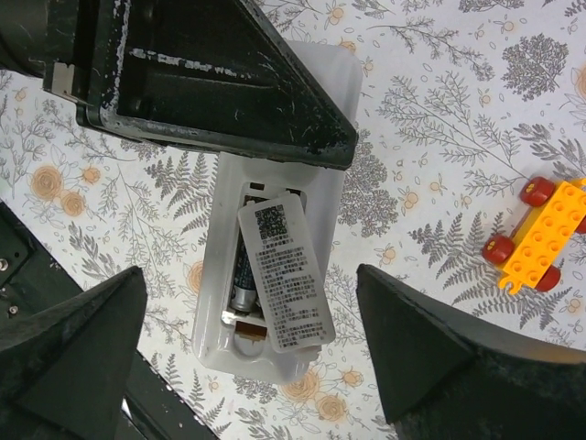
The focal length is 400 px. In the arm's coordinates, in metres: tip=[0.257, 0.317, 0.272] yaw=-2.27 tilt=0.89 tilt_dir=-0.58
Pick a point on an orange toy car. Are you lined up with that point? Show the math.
Orange toy car: at (563, 214)
Where the gripper would land, going straight down: (250, 273)
Offset right in the picture ≈ 0.244 m
Offset up in the picture ≈ 0.026 m
Picture right, in the arm's axes = (cos(yaw), sin(yaw)) = (cos(-2.27), sin(-2.27)) = (-0.644, -0.765)
Picture up, in the arm's axes = (-sin(yaw), cos(yaw)) = (0.765, -0.644)
Move = offset right * picture right + offset up * picture up = 0.244 * (-0.644, -0.765) + 0.026 * (0.765, -0.644) = (-0.137, -0.203) m
Goal = tip + move = (0.257, 0.317) + (-0.137, -0.203) = (0.120, 0.114) m
Length of the move = sqrt((-0.137)^2 + (-0.203)^2) = 0.245 m
Lined up (within 0.02 m)? 0.245 >= 0.02, so no
